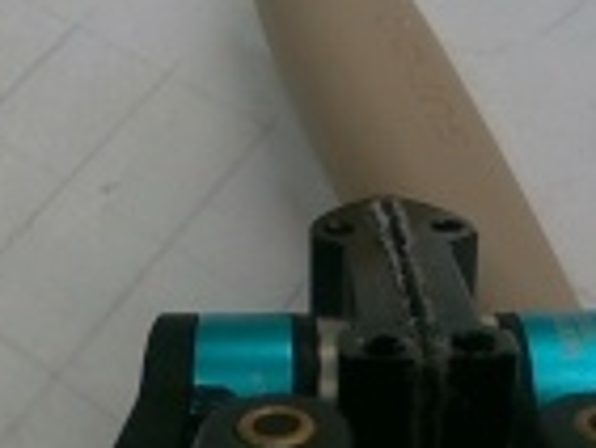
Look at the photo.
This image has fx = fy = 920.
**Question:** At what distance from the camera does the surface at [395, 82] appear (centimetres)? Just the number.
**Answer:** 11

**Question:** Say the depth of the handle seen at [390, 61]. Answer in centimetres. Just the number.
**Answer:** 11

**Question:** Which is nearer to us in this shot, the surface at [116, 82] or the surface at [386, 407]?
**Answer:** surface at [386, 407]

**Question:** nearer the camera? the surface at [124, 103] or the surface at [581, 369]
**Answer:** surface at [581, 369]

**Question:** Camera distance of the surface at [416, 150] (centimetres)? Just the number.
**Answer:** 10

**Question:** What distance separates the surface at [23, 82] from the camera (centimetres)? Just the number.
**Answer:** 15

